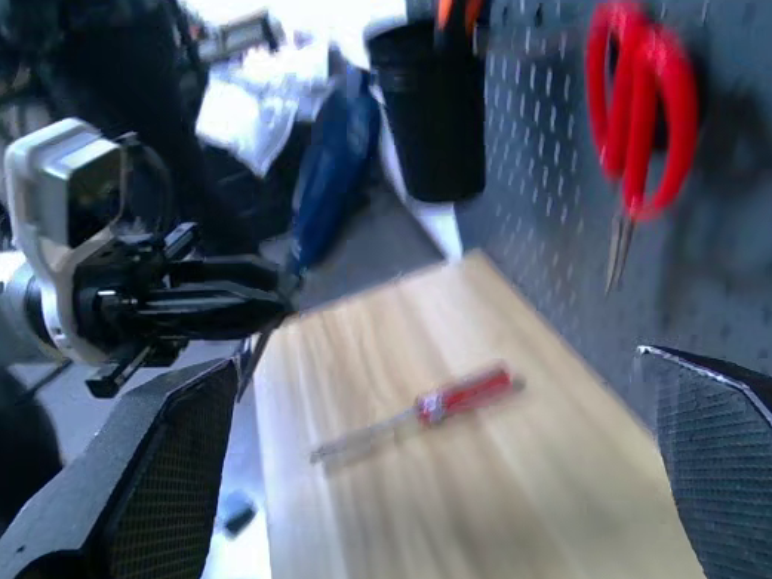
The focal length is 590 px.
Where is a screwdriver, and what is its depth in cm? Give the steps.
Location: (464, 394)
Opposite edges: (310, 456), (512, 377)
Apparent size = √((512 - 310)² + (456 - 377)²) = 217 px
Actual size ≈ 18.3 cm
Depth = focal length · actual size / apparent size = 590 · 18.3 / 217 = 49.8 cm
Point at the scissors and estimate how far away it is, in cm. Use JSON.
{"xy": [652, 68], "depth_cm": 22.7}
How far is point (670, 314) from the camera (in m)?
0.325
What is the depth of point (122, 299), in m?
0.316
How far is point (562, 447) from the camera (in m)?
0.422
